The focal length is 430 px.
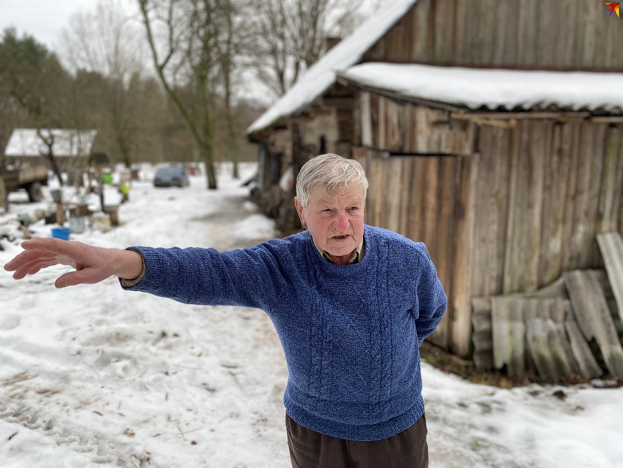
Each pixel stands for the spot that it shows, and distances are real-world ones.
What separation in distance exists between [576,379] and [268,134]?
1191 cm

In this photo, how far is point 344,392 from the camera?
4.92ft

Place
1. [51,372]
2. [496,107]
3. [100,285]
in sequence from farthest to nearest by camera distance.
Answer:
[100,285] → [496,107] → [51,372]

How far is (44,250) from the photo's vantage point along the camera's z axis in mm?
1218

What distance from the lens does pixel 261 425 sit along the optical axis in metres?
3.28

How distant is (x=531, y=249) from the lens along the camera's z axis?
5160mm

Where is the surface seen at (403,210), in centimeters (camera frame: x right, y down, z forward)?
(117, -29, 552)

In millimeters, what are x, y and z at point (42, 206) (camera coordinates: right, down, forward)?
(-7521, -763, 12133)

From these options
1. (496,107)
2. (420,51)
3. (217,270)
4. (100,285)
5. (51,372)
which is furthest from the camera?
(420,51)

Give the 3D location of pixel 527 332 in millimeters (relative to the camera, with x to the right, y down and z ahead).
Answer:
(2502, 1139, 5016)

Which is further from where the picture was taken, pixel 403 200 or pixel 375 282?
pixel 403 200

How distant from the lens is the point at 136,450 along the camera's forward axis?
2701 millimetres

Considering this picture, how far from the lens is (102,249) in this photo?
1.28 m

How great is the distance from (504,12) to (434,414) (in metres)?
5.60

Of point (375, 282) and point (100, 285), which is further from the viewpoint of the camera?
point (100, 285)

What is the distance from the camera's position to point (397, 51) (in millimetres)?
6152

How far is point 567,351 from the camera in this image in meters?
4.94

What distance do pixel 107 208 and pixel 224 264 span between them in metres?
10.4

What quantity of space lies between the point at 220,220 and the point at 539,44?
9.34 metres

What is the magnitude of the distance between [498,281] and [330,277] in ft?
13.8

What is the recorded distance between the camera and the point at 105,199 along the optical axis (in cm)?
1545

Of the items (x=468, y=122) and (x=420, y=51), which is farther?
(x=420, y=51)

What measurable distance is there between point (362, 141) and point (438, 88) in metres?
1.71
